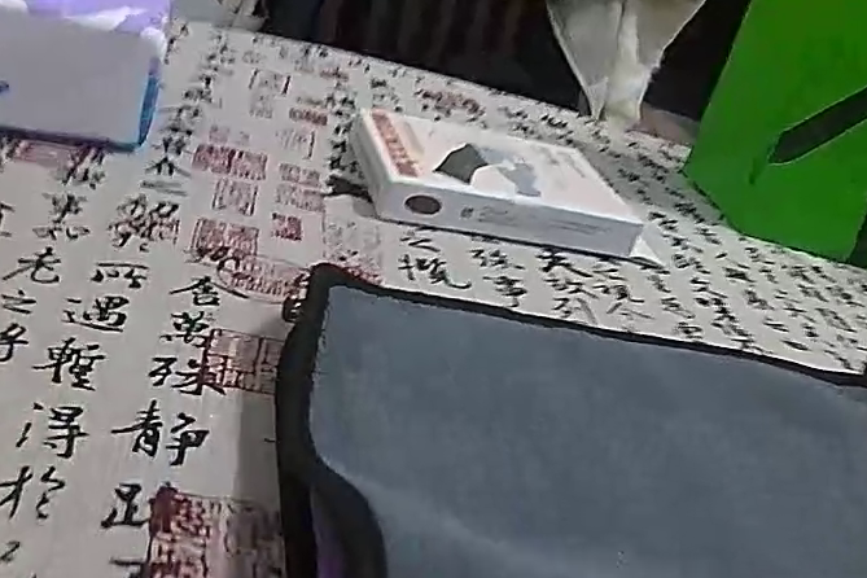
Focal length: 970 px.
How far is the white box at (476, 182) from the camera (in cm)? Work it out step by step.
Real size ≈ 14.5 cm
Edge pixels: (357, 159), (642, 216)
Size in the image = √((642 - 357)² + (216 - 159)²) = 291 px
Depth = focal length × real size / size in the image = 970 × 14.5 / 291 = 48.3 cm
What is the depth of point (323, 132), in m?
0.516
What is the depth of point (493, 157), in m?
0.478
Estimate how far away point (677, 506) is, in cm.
28.7
